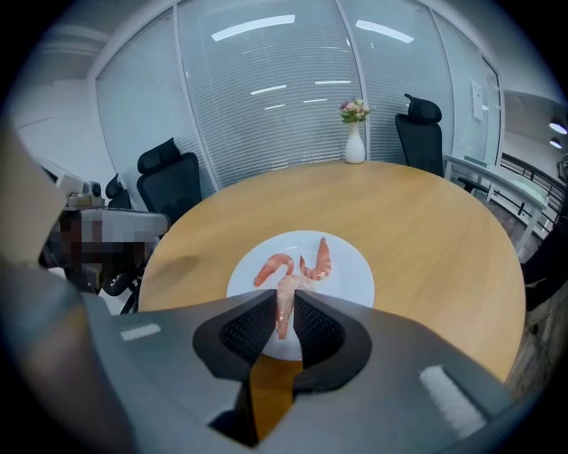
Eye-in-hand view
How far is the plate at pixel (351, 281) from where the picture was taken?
~4.6in.
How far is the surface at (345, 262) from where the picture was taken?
~5.4in.
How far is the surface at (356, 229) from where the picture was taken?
~7.6in.
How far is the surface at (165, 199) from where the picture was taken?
~28.7in.
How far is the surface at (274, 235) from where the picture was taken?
~8.7in.
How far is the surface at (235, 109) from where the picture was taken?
~25.1in.
